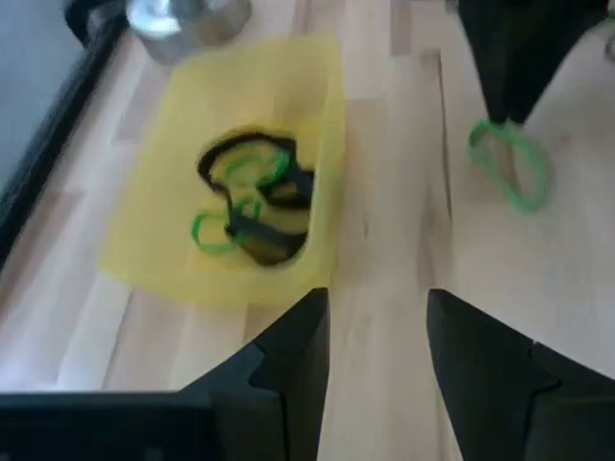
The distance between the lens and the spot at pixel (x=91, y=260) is 337 mm.
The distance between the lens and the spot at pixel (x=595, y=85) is 278 mm.
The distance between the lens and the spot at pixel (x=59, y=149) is 420 mm.
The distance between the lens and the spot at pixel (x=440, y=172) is 281 mm.
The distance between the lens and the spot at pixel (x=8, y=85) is 2361 mm.
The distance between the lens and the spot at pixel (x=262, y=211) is 300 mm.
